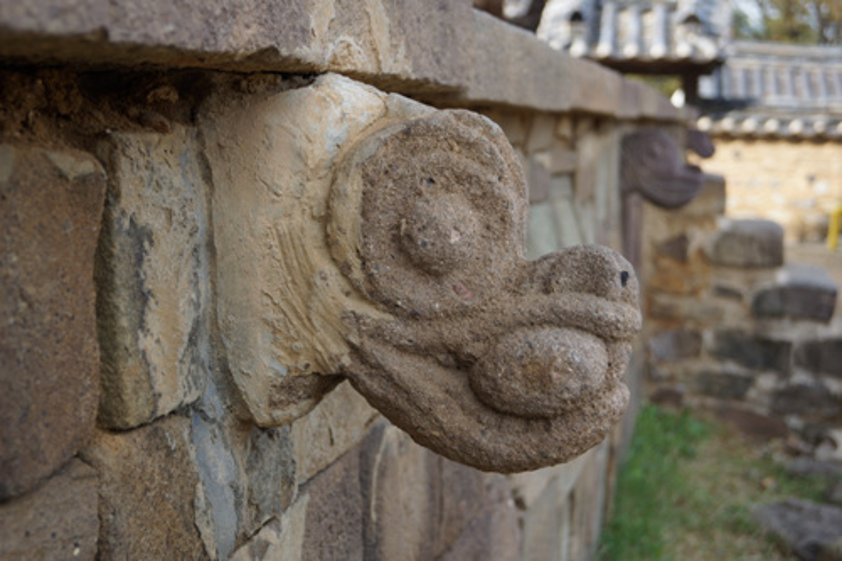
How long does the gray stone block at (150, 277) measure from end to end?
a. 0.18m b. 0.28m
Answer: b. 0.28m
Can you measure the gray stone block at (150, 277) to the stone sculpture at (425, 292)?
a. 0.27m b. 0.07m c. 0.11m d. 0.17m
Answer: a. 0.27m
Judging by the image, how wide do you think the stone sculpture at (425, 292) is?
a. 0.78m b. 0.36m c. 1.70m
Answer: b. 0.36m
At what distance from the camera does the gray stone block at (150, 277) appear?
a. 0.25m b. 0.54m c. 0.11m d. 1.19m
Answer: d. 1.19m
